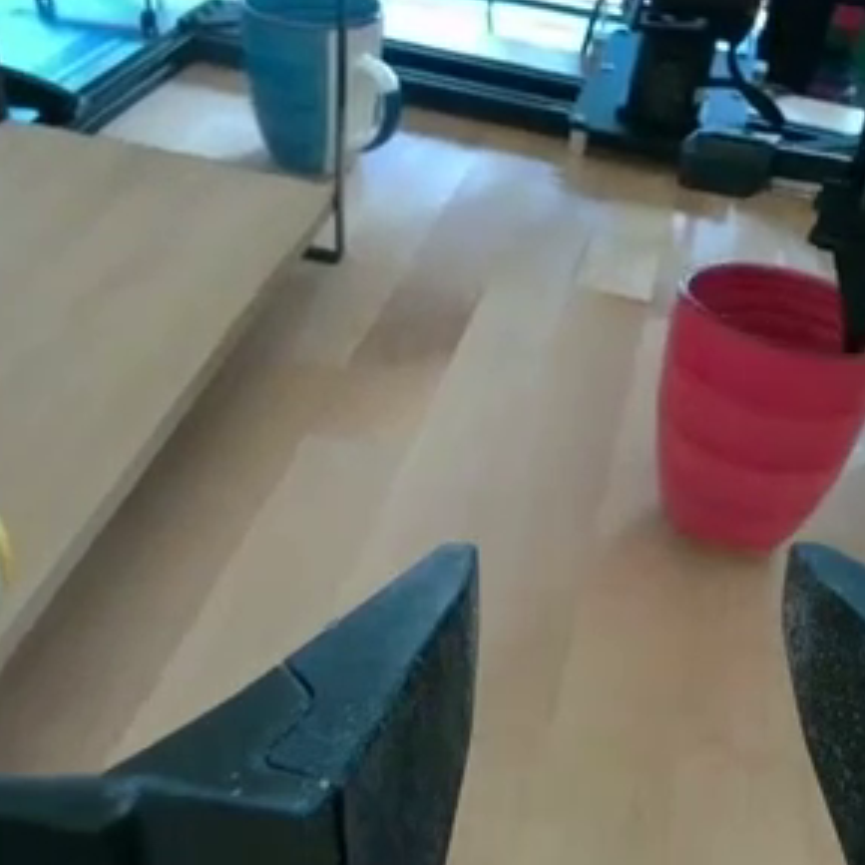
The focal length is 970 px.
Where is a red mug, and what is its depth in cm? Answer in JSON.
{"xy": [764, 402], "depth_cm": 37.3}
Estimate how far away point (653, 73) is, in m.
0.685
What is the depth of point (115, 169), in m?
0.524
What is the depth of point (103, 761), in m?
0.323
